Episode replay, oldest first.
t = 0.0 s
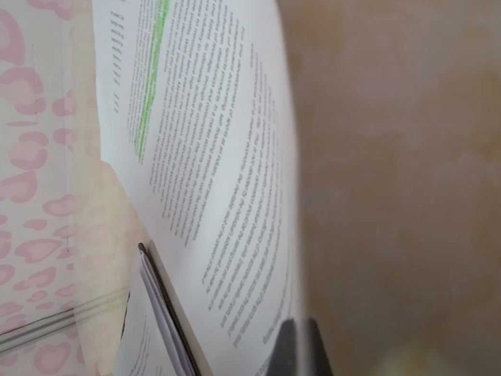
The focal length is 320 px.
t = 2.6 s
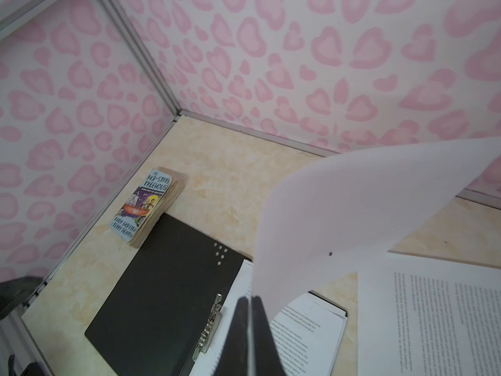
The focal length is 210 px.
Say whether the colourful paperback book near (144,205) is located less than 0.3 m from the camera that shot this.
No.
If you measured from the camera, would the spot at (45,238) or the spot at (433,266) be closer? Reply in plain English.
Closer: the spot at (433,266)
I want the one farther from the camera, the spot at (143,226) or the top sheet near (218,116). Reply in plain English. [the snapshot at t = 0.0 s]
That's the spot at (143,226).
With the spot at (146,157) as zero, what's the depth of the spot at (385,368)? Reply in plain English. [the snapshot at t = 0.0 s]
Around -0.157 m, I think.
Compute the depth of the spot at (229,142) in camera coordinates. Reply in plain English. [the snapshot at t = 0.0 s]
Maybe 0.154 m.
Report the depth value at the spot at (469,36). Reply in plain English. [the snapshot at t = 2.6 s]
Depth: 0.279 m.
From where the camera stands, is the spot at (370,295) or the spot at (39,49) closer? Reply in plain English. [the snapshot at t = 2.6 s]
The spot at (370,295), I think.
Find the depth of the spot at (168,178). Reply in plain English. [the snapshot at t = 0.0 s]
It's 0.227 m away.
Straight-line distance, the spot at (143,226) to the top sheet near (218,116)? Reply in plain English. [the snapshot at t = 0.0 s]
0.163 m or so.
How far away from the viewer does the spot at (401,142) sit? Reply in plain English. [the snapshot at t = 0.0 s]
Around 0.081 m.
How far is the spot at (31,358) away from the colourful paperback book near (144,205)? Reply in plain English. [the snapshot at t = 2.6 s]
My estimate is 0.399 m.
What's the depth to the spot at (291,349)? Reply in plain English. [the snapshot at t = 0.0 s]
0.083 m or so.
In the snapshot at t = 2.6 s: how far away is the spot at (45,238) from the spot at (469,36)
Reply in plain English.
approx 0.995 m
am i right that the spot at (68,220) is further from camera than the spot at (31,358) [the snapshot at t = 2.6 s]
Yes.
